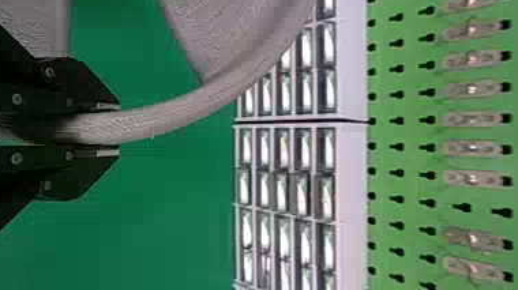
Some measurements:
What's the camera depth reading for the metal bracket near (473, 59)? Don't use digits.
Forty-nine centimetres
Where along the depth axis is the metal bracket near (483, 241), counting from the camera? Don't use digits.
Forty-seven centimetres
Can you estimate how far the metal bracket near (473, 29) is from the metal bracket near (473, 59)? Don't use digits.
Five centimetres
